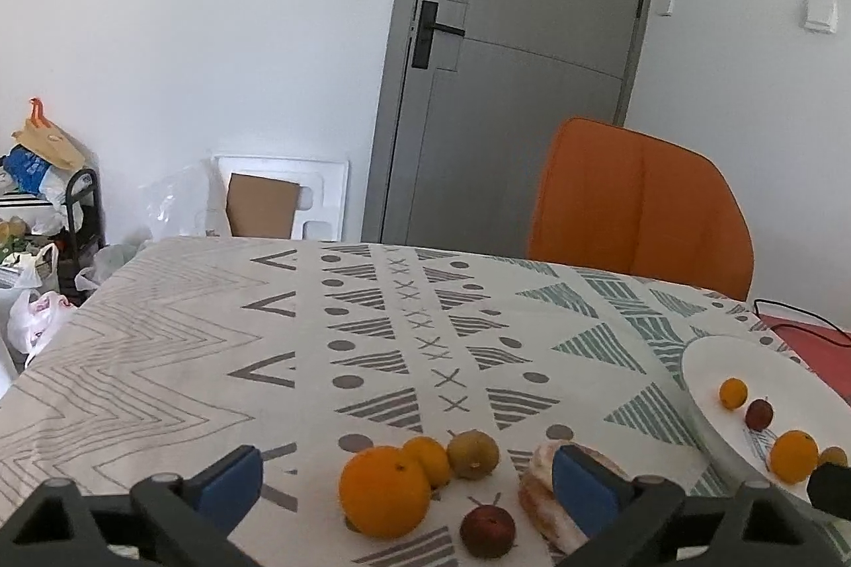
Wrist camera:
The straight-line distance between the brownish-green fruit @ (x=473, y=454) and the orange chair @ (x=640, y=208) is 706 millimetres.
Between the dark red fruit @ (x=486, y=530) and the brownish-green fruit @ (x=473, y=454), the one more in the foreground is the dark red fruit.
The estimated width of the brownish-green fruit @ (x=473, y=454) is 26 millimetres.
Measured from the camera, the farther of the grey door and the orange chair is the grey door.
